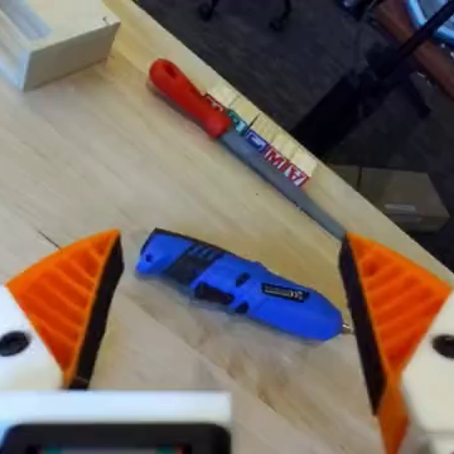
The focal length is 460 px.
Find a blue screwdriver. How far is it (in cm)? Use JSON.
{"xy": [241, 289], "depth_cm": 39.5}
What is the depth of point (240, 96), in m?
0.53
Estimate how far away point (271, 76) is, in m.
2.23
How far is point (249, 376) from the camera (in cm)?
40.3
